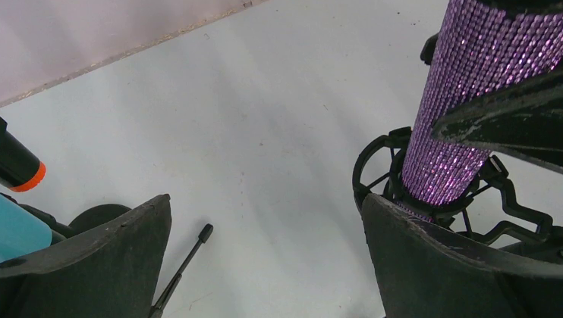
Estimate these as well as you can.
Input: Judging from the image, how far is point (57,247) from the black microphone at (1,159)?
Output: 0.217 meters
Input: So how far is point (2,87) from point (60,174)?
Output: 0.197 meters
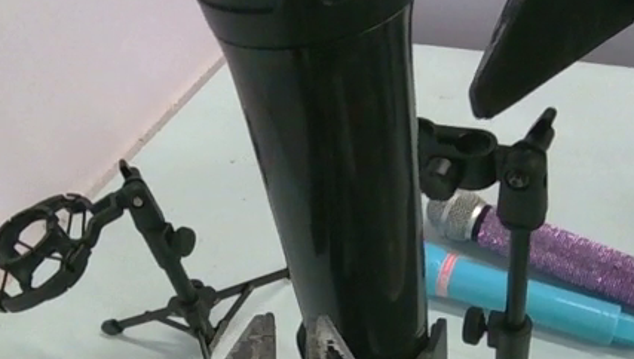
Input: Judging from the image, how far is point (594,89) from the tripod stand at (512,278)?
Output: 0.489 meters
Input: So how far is point (590,30) from point (557,269)?
Output: 0.340 meters
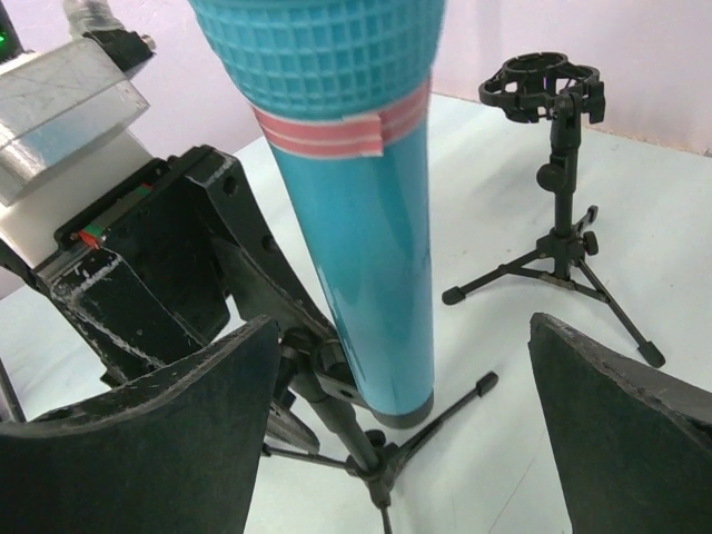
Input: Judging from the image, how far is the cyan-blue microphone at (358,223) from point (156,234)?
Output: 0.113 meters
Input: So how far is point (183,228) from the empty tripod stand at (559,167)?
Output: 0.259 meters
